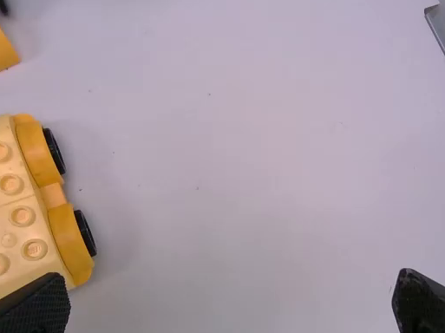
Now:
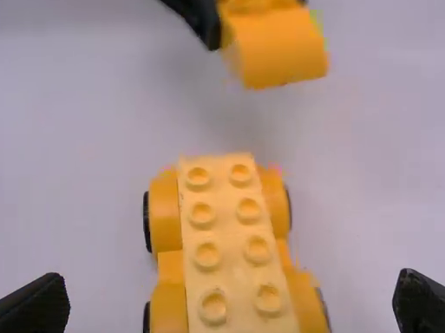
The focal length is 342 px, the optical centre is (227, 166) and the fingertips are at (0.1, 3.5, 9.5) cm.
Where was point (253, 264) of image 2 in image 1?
[19, 227]
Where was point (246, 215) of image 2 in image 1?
[7, 191]
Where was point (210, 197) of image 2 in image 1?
out of view
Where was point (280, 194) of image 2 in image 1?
[42, 150]
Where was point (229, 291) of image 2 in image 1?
[3, 250]
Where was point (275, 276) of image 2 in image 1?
[39, 230]
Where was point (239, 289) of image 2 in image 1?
[11, 247]
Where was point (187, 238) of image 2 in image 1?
out of view
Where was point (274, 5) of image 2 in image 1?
out of view
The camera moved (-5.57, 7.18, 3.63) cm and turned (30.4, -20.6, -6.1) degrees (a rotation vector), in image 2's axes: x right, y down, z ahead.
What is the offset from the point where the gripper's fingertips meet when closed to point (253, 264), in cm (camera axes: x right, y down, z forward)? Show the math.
Same point in image 1: (19, 227)
Lens distortion: small
Without the rotation = (19, 227) rotated by (-30.4, 20.6, 6.1) degrees = (120, 407)
Shift in y = 407 − 264 = 143 px
Pixels from centre = 407 − 166 = 241 px
Depth = (focal length × move down − pixels from centre × move ahead) / shift = (342 × 7.18 − 241 × 3.63) / 143 = (2455.56 − 874.83) / 143 = 1580.73 / 143 = 11.1 cm
Right of the camera = (x − centre x) × depth / focal length = (253 − 227) × 11.1 / 342 = 0.8 cm
Down from the camera = (y − centre y) × depth / focal length = (264 − 166) × 11.1 / 342 = 3.2 cm
From the fingertips = (right, down, depth) − fingertips = (0.8, 3.2, 11.1) − (0.1, 3.5, 9.5) = (0.7, -0.3, 1.6) cm
Would closing now pinch that exact spot? maybe
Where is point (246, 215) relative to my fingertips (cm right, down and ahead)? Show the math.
Same point in image 1: (7, 191)
Lens distortion: small
Without the rotation = (7, 191) rotated by (-30.4, 20.6, 6.1) degrees = (122, 361)
Shift in y = 361 − 215 = 146 px
Pixels from centre = 361 − 166 = 195 px
Depth = (focal length × move down − pixels from centre × move ahead) / shift = (342 × 7.18 − 195 × 3.63) / 146 = (2455.56 − 707.85) / 146 = 1747.71 / 146 = 12.0 cm
Right of the camera = (x − centre x) × depth / focal length = (246 − 227) × 12.0 / 342 = 0.7 cm
Down from the camera = (y − centre y) × depth / focal length = (215 − 166) × 12.0 / 342 = 1.7 cm
From the fingertips = (right, down, depth) − fingertips = (0.7, 1.7, 12.0) − (0.1, 3.5, 9.5) = (0.6, -1.8, 2.5) cm
Would closing now pinch that exact spot? no
